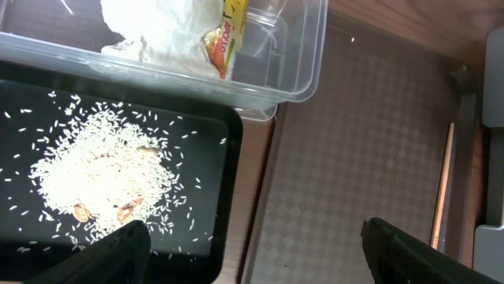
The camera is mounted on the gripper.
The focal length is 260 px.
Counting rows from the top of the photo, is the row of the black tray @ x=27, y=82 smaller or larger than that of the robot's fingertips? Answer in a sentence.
The row number is smaller for the black tray @ x=27, y=82.

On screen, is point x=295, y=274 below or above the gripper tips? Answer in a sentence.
In the picture, point x=295, y=274 is below the gripper tips.

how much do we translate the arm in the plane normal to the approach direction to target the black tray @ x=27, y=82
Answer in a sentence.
It needs 23.6 centimetres left and 1.2 centimetres up.

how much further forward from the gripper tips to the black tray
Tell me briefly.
About 19.3 centimetres, forward only.

